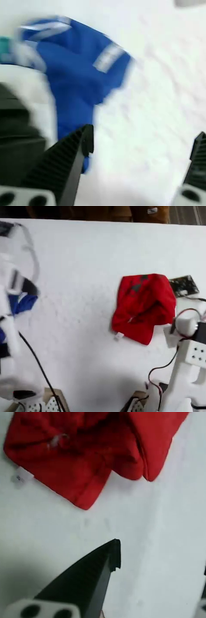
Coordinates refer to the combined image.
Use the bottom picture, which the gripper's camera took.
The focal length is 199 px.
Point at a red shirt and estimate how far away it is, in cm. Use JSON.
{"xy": [95, 447], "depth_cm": 19.4}
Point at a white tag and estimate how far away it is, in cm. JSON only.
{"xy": [18, 478], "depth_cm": 20.8}
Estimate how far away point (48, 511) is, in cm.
21.8
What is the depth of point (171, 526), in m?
0.241
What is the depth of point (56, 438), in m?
0.202
